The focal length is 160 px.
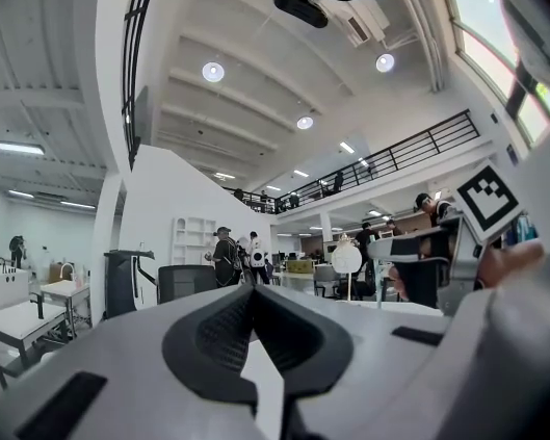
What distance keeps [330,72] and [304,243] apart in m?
10.23

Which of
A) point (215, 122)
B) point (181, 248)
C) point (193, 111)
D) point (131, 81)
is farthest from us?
point (215, 122)

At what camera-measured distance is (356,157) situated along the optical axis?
27.188 ft

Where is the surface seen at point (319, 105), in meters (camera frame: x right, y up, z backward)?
(2.054, 4.822, -5.722)

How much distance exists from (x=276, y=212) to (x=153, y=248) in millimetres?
6603

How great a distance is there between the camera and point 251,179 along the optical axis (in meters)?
10.76

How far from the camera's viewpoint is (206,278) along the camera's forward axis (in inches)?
50.23

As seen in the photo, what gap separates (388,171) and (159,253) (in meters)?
7.20

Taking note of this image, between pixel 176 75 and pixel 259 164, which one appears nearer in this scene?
pixel 176 75

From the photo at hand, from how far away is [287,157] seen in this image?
27.208ft

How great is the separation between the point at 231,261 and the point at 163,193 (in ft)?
8.40

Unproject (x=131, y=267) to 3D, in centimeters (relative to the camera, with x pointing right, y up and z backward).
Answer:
(-195.7, -72.1, -162.8)

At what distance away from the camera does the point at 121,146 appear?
1.67 metres

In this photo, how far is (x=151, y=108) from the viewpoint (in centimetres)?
323.1

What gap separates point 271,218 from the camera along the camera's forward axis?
8144mm

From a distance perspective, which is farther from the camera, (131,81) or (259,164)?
(259,164)

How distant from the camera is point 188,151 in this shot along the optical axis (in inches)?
291.53

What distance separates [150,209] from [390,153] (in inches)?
285.22

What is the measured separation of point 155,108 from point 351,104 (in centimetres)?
745.9

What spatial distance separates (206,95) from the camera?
461.9cm

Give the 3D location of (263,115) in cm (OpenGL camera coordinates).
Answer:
(-40.9, 467.0, -619.4)

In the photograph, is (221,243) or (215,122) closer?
(221,243)

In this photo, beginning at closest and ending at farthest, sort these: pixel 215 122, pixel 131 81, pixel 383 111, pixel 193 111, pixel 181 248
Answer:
pixel 131 81 < pixel 181 248 < pixel 383 111 < pixel 193 111 < pixel 215 122
